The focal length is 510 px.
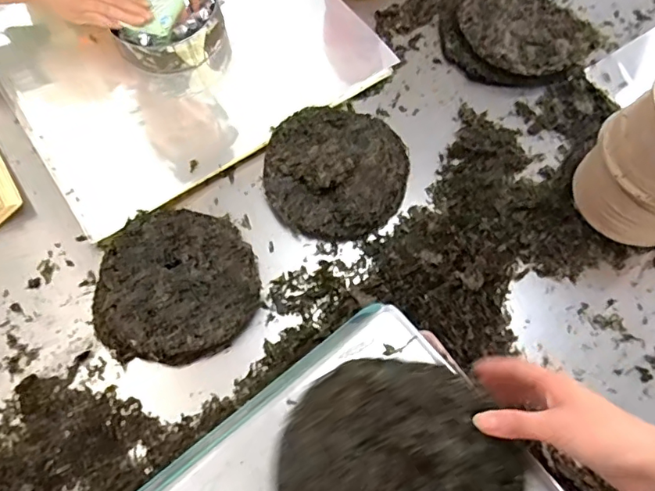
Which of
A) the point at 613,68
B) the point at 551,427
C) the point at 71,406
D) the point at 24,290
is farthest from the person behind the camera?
the point at 613,68

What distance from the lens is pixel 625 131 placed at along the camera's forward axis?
56.6cm

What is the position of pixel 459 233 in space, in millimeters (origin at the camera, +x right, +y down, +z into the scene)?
(175, -16, 672)

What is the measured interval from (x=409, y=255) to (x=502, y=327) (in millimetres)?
146

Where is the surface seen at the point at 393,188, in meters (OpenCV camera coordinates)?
(0.090, -0.078, 0.690)

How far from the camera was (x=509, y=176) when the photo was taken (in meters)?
0.710

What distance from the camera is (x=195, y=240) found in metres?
0.663

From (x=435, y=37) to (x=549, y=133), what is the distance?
236mm

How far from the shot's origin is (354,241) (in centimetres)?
68.1

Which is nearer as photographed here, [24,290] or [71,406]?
[71,406]

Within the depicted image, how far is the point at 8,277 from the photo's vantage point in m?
0.671

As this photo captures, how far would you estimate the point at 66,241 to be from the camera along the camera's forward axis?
2.268 feet

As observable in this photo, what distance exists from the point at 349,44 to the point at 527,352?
0.599m

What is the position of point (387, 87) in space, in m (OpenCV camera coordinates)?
(0.092, -0.241, 0.776)

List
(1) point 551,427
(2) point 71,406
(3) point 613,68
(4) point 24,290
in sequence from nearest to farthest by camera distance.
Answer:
1. (1) point 551,427
2. (2) point 71,406
3. (4) point 24,290
4. (3) point 613,68

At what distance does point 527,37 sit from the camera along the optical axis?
780 mm

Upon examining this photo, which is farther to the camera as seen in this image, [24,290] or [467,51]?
[467,51]

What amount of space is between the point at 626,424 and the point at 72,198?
0.681m

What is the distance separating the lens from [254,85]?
1.051m

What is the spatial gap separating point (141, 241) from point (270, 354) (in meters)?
0.221

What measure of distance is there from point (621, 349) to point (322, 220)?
40.4 cm

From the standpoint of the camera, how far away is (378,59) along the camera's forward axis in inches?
32.46
